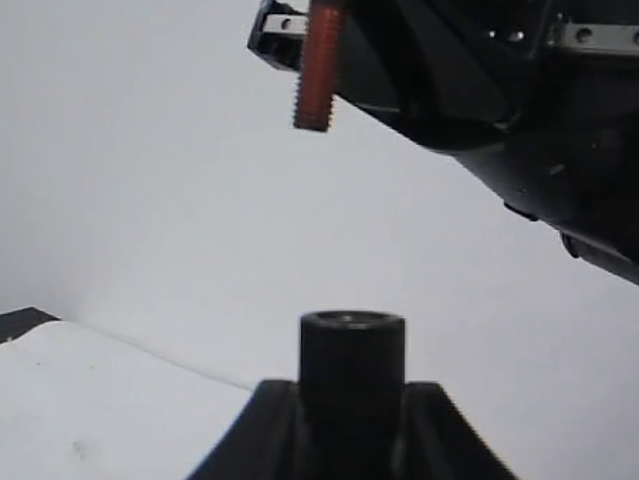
Input: Could you estimate how far the surface at (440, 324) is from the camera? Use millimetres.
Output: 684 millimeters
Input: how far away is the black sleeve at (350, 416) from the surface at (608, 178)
Use millimetres.
Output: 189 millimeters
Input: which is nearer, the surface at (303, 152) or the black sleeve at (350, 416)
Output: The black sleeve at (350, 416)
Input: Estimate how far the surface at (304, 284) lies from the surface at (585, 13) in the physical scene. Use millimetres.
Output: 548 millimeters
Input: Could you figure out which of the surface at (585, 13) and the surface at (304, 284) is farther away?
Output: The surface at (304, 284)
Input: Which has the lower depth value, the surface at (608, 178) or the surface at (6, 413)?
Output: The surface at (608, 178)
